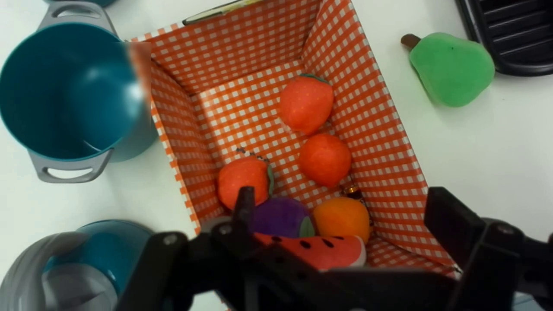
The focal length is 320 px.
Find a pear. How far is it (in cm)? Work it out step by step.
Position in the image: (451, 71)
Endpoints: (435, 32), (472, 100)
Size in pixels = √((472 - 435)² + (100 - 32)²) = 77 px
Real size ≈ 7.9 cm
Depth = focal length × real size / size in pixels = 320 × 7.9 / 77 = 32.8 cm
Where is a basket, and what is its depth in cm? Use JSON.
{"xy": [380, 147], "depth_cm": 27.4}
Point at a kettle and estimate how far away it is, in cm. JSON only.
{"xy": [80, 279], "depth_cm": 24.7}
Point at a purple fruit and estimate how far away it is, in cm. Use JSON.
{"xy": [278, 217], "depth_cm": 26.8}
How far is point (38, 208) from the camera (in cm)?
32.1
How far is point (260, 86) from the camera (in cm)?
33.1
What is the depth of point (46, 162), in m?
0.249
